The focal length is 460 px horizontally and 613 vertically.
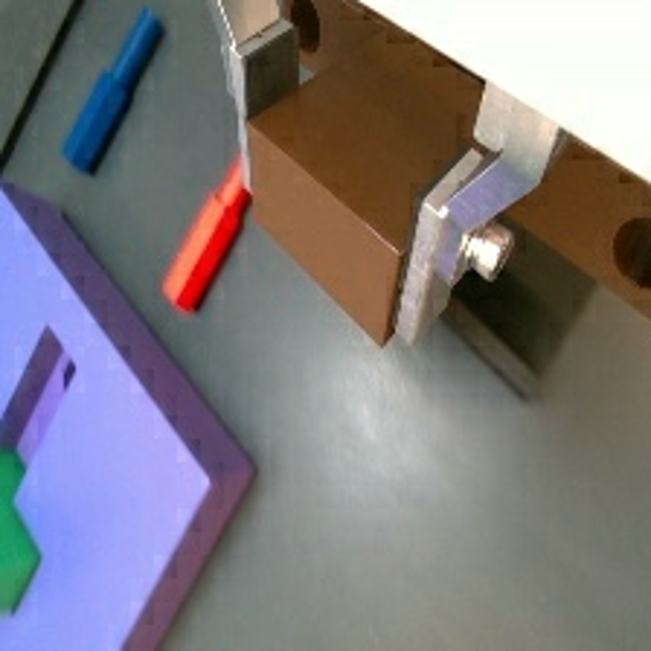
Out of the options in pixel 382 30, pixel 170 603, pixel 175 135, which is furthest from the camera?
pixel 175 135

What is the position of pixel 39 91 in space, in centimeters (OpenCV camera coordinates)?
(-23.7, -14.6, 36.5)

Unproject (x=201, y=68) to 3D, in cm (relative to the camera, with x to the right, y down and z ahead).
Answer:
(-8.7, -13.6, 31.5)

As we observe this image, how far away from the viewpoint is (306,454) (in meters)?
0.27

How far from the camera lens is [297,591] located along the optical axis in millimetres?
258

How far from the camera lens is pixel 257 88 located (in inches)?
5.89

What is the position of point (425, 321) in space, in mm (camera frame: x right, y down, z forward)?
(29, -1, 133)

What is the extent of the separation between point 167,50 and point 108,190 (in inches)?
3.46

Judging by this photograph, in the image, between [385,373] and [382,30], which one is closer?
[382,30]

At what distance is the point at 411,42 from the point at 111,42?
10.68 inches

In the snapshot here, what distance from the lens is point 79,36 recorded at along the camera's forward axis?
1.169 feet

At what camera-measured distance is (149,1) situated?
336 millimetres

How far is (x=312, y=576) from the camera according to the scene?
0.26m

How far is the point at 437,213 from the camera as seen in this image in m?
0.11

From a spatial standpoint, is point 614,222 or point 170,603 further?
point 170,603

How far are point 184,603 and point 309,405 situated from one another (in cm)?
12.4

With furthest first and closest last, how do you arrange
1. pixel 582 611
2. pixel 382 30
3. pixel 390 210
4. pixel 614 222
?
pixel 582 611
pixel 382 30
pixel 614 222
pixel 390 210

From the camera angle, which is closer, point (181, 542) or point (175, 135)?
point (181, 542)

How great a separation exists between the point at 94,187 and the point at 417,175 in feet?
0.94

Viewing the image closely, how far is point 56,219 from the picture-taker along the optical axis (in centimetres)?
32.2

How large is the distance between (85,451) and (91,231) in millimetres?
142

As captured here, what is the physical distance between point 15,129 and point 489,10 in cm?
42.4

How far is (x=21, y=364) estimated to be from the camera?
0.27m
